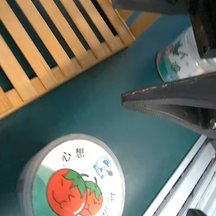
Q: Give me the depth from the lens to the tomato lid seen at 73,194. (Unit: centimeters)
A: 15.1
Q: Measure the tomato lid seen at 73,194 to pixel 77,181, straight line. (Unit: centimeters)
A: 0.9
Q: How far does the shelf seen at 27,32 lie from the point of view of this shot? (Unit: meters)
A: 0.251
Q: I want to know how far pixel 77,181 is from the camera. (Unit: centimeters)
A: 15.5
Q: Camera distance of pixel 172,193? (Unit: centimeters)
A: 30.5
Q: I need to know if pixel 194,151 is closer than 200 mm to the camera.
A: no
